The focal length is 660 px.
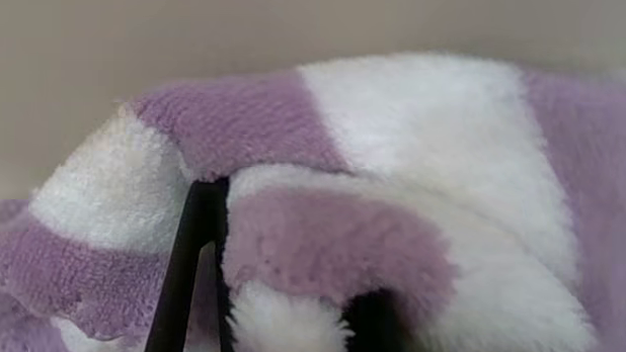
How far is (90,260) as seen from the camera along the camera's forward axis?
0.116 meters

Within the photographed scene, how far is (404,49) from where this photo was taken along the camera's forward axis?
0.149 meters

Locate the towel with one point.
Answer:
(454, 177)

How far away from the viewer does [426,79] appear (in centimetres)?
12.9

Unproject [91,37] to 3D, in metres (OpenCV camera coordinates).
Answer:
(-0.050, -0.031, 0.143)

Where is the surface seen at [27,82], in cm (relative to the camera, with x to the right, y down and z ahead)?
(-6.8, -2.3, 15.0)

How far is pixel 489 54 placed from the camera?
150mm

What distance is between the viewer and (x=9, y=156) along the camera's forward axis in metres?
0.161

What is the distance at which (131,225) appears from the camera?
0.116 m

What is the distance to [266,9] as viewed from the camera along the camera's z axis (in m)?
0.141

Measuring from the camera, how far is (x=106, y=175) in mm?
115
